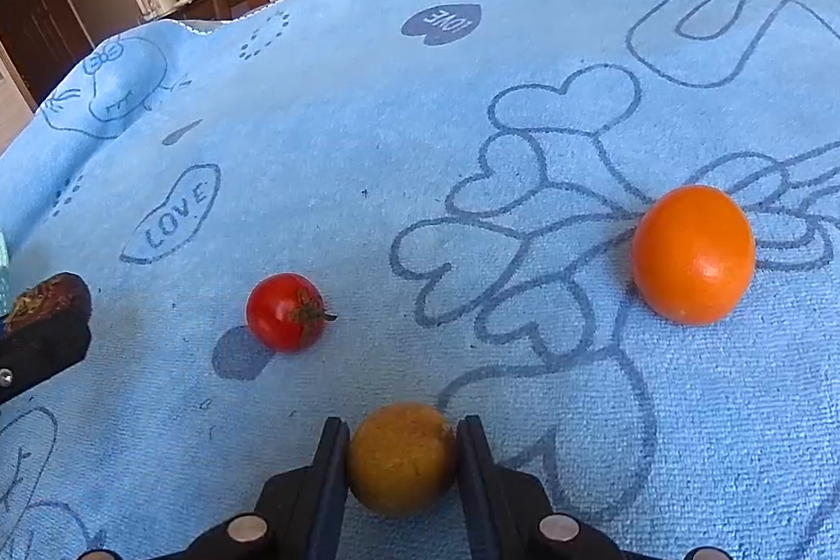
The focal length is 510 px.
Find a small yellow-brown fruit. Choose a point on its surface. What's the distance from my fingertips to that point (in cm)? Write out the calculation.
Where the fingertips would meet: pixel (406, 442), depth: about 12.9 cm
Small yellow-brown fruit: pixel (401, 458), depth: about 10.6 cm
Forward = object depth - fingertip depth = 10.6 - 12.9 = -2.3 cm
Right of the fingertips: about -0.1 cm
Down from the fingertips: about -0.3 cm
Total distance = sqrt(forward^2 + right^2 + down^2) = sqrt((-2.3)^2 + (-0.1)^2 + (-0.3)^2) = 2.3 cm
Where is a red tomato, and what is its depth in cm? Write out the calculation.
Position in the image: (286, 312)
Edges: (257, 284), (315, 342)
Apparent span = sqrt((315 - 257)^2 + (342 - 284)^2) = 82 px
Physical span: about 2.8 cm
Distance = focal length * physical span / apparent span = 510 * 2.8 / 82 = 17.4 cm
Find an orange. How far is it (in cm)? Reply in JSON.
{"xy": [694, 254], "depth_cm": 11.7}
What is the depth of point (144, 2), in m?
2.031
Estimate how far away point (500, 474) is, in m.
0.093
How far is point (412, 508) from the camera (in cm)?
10.7
